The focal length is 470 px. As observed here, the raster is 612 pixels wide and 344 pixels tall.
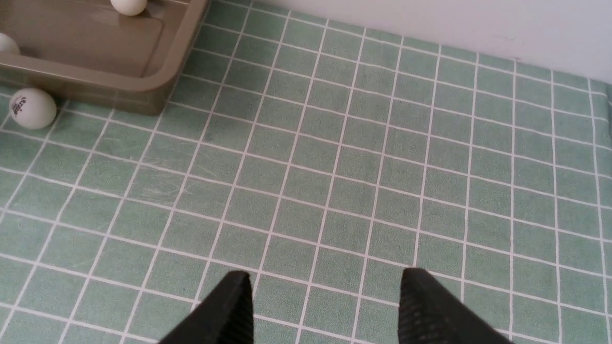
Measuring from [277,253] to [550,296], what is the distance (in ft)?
0.90

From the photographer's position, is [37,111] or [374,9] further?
[374,9]

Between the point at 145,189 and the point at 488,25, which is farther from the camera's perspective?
the point at 488,25

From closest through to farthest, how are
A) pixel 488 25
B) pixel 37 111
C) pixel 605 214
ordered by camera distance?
pixel 37 111 → pixel 605 214 → pixel 488 25

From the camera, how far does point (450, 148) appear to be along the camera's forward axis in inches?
21.02

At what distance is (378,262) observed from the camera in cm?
46.0

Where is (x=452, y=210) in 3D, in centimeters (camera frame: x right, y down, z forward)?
(15.5, 4.1, 49.6)

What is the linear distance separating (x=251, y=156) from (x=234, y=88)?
0.302ft

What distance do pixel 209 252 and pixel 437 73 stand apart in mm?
350

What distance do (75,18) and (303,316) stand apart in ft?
1.42

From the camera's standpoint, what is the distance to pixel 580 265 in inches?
18.99

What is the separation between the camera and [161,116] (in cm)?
51.2

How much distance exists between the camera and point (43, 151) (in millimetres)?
478

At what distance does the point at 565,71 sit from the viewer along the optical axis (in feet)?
2.00

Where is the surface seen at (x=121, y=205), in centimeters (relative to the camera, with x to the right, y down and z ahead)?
(-17.9, 3.2, 46.0)

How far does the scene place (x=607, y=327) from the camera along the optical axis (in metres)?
0.45

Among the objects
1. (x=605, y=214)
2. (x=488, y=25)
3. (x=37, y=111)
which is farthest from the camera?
(x=488, y=25)

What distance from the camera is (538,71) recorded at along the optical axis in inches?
23.78

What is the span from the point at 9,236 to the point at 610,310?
1.900 ft

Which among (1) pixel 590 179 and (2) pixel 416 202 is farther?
(1) pixel 590 179

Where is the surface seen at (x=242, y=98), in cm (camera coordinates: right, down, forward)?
(-7.2, -8.3, 53.5)

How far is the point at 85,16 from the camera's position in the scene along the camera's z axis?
0.56 m

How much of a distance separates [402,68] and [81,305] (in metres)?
0.43
